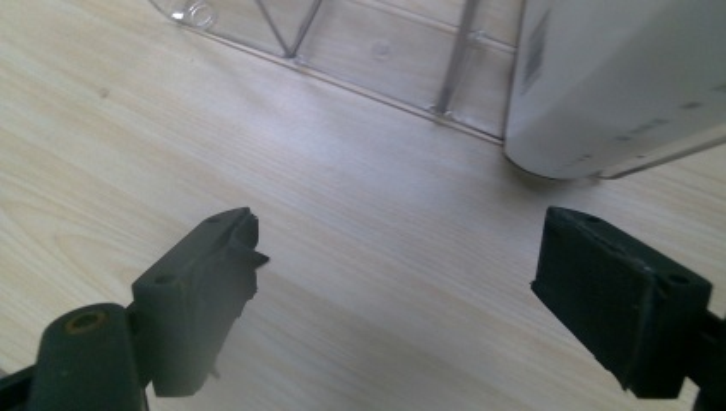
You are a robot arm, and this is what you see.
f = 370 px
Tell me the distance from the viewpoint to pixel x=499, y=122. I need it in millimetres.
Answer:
I'd say 174 millimetres.
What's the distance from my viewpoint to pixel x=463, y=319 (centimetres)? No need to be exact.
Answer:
It's 16 centimetres away.
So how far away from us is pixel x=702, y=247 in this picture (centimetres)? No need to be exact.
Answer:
I'd estimate 16 centimetres.
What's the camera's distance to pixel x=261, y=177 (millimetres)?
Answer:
Somewhere near 187 millimetres.
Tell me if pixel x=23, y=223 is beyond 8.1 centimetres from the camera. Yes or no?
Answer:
yes
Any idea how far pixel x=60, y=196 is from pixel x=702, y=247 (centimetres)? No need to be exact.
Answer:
It's about 31 centimetres.
